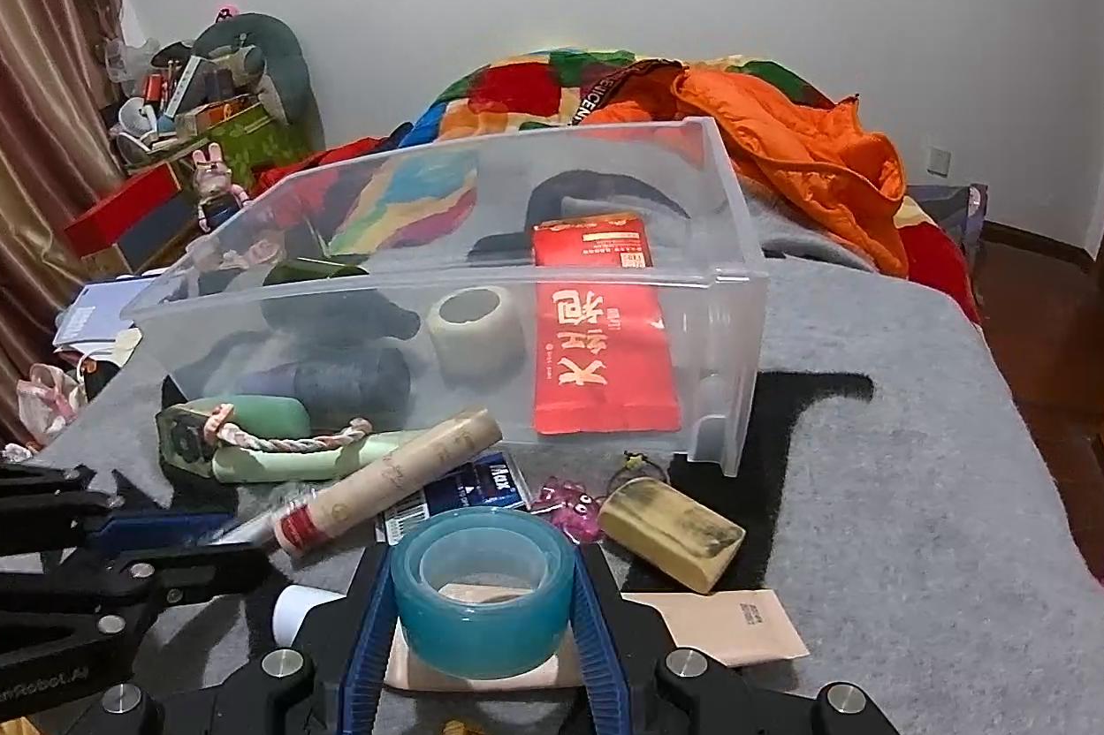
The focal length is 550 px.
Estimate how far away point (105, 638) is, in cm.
10.2
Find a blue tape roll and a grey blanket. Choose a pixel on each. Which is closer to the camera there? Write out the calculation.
Blue tape roll: pixel (460, 547), depth ≈ 11.6 cm
Grey blanket: pixel (893, 495), depth ≈ 14.2 cm
Compare the depths: 11.6 < 14.2
Answer: blue tape roll
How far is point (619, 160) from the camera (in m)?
0.247
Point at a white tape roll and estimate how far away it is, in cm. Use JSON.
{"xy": [475, 327], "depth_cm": 16.0}
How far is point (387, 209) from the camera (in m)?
0.307
